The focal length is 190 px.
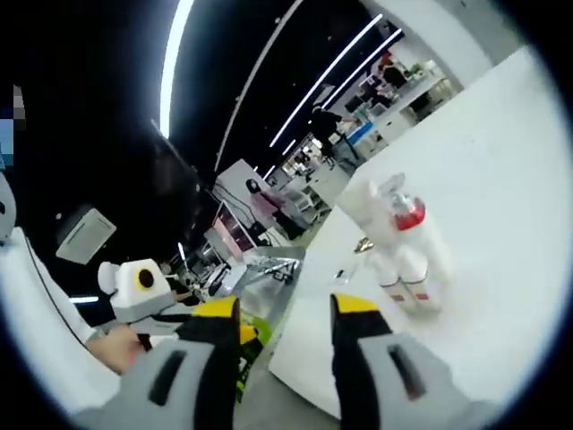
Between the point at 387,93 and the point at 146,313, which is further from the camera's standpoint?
the point at 387,93

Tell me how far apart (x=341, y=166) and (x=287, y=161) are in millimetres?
2767

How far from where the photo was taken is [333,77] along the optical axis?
421.3 cm

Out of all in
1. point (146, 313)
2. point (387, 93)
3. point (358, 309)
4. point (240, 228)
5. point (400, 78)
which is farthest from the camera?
point (387, 93)

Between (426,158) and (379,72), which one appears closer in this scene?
(426,158)

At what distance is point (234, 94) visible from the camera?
2585 mm

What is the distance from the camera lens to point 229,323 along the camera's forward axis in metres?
0.076

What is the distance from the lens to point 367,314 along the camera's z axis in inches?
3.05

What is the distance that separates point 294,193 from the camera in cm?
360.6

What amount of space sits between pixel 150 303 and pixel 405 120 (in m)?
2.468

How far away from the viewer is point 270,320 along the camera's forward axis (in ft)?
0.370

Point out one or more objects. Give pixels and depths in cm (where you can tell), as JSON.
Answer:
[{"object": "tube", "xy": [383, 235], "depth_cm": 20.7}, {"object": "table", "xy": [501, 224]}, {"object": "pouch", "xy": [269, 273]}, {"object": "red-collared pump bottle", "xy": [410, 218], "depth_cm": 16.5}]

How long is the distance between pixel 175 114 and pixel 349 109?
4.237 m

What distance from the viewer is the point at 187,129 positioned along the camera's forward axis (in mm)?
2526

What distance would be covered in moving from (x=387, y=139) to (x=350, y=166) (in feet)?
2.071

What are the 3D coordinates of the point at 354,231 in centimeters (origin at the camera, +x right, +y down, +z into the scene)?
(21.3, 5.4, 54.2)

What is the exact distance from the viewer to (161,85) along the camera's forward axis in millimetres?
1173

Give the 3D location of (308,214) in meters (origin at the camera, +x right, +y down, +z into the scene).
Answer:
(0.463, 0.017, 3.685)
